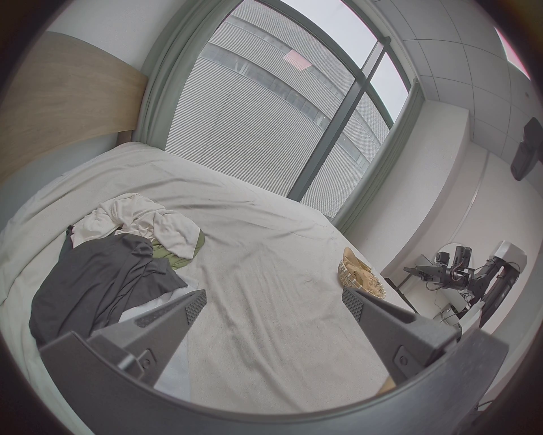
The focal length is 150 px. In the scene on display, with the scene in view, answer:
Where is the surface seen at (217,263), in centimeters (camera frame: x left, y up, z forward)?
(15.4, -12.9, 38.9)

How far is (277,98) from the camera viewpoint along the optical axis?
105.9cm

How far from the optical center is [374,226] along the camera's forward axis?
1.742 metres

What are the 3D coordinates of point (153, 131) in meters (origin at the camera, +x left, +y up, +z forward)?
(0.848, 0.618, 0.771)

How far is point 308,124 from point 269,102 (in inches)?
17.79

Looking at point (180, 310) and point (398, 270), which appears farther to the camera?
point (398, 270)

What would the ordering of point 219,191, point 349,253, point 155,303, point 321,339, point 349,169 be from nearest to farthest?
point 155,303, point 321,339, point 349,253, point 219,191, point 349,169

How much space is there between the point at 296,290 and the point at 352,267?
28.9 cm

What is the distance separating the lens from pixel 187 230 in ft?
1.260

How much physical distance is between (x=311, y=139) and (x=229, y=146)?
2.745ft

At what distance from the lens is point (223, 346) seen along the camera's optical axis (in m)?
0.218

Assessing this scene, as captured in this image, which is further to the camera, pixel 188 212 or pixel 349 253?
pixel 349 253

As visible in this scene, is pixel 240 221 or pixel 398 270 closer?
pixel 240 221

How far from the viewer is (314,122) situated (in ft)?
4.229

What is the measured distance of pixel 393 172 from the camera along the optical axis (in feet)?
5.315

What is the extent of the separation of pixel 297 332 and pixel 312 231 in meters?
0.714

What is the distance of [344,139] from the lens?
54.26 inches

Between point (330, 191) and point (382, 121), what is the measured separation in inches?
47.61

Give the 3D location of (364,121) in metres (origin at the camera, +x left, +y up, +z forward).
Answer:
(-1.074, 1.107, 1.332)

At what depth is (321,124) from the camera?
1.325 metres

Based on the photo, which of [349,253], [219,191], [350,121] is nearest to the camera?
[349,253]

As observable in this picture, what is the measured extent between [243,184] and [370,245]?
5.940ft

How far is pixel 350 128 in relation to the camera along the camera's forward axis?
1326 millimetres
